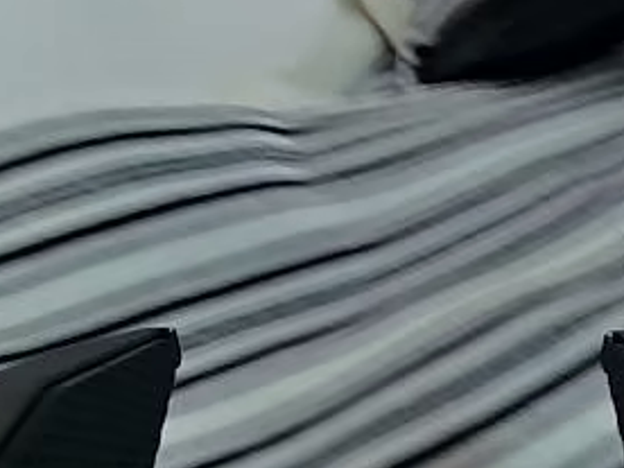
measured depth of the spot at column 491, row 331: 6 inches.
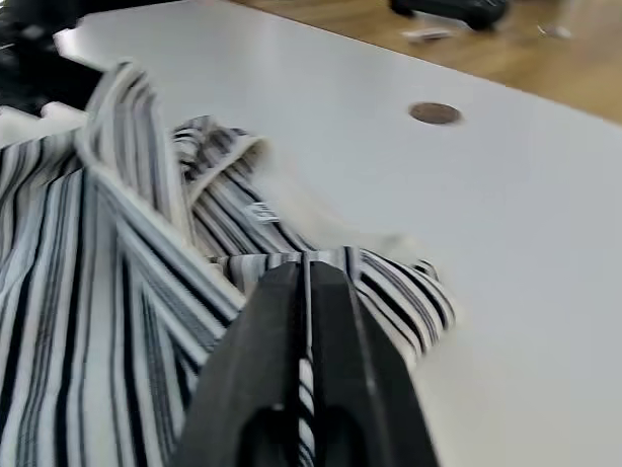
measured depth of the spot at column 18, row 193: 8 inches.
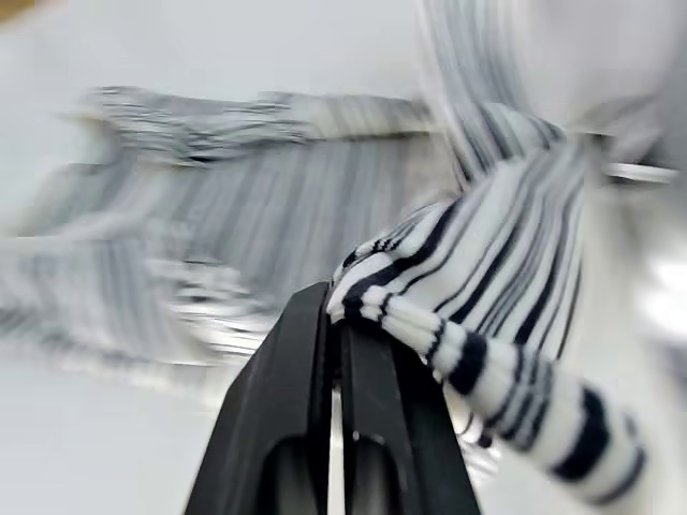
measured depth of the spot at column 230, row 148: 10 inches.
